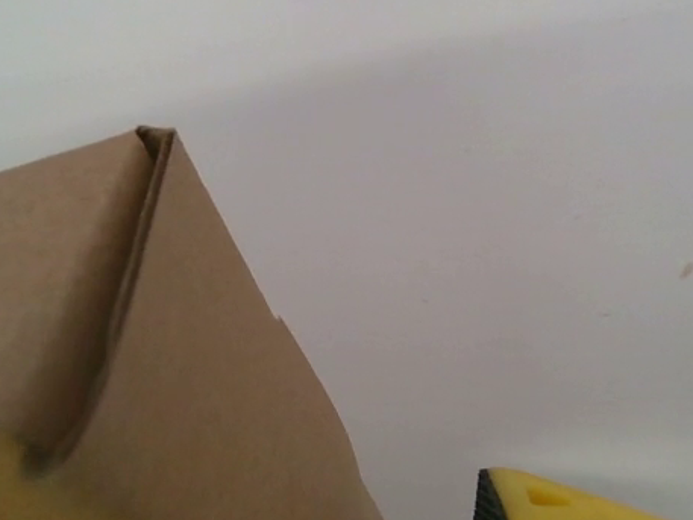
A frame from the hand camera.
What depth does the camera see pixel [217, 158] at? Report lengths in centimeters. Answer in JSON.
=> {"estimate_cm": 25.2}
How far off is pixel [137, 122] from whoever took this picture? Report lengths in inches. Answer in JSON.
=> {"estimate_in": 10.8}
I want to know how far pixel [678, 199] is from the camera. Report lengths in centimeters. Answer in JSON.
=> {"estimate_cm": 18.2}
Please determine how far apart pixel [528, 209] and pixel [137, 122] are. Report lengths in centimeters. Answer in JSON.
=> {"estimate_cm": 18.0}
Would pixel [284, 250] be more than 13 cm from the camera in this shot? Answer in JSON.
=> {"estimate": true}
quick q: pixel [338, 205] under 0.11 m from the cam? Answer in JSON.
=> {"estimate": false}
